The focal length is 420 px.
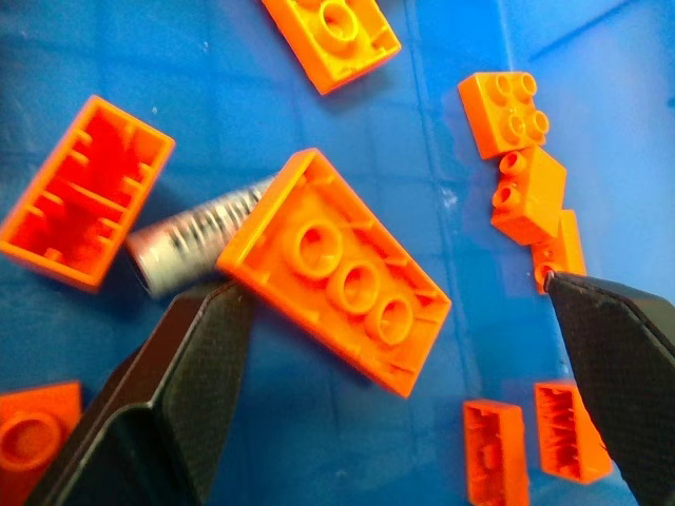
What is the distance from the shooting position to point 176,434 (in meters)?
0.06

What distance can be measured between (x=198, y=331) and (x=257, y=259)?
0.03 metres

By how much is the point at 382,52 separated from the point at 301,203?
66 mm

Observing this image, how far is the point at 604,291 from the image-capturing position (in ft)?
0.26

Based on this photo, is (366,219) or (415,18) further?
(415,18)

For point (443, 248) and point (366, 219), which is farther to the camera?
point (443, 248)

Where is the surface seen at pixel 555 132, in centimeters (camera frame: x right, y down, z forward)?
(8.7, -4.7, 16.0)

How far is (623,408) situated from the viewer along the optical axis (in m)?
0.07

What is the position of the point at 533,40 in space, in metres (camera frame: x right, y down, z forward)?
(0.083, -0.088, 0.170)

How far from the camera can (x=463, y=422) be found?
0.455 ft

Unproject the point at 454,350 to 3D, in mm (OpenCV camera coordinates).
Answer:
(42, 34, 143)

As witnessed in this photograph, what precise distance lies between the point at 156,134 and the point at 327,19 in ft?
0.23

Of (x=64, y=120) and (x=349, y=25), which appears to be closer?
(x=64, y=120)

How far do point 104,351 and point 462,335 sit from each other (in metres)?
0.11

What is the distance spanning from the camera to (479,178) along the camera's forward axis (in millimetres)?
165

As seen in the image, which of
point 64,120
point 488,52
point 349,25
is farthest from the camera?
point 488,52

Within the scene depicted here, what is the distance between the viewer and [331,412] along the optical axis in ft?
0.37

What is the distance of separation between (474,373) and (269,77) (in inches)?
4.66

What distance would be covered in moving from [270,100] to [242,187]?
0.03 metres

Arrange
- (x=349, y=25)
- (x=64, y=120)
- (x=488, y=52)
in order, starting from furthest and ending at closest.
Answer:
1. (x=488, y=52)
2. (x=349, y=25)
3. (x=64, y=120)

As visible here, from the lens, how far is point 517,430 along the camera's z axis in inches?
5.14

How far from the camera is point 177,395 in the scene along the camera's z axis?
6.2 cm

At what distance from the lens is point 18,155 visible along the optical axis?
0.09 meters
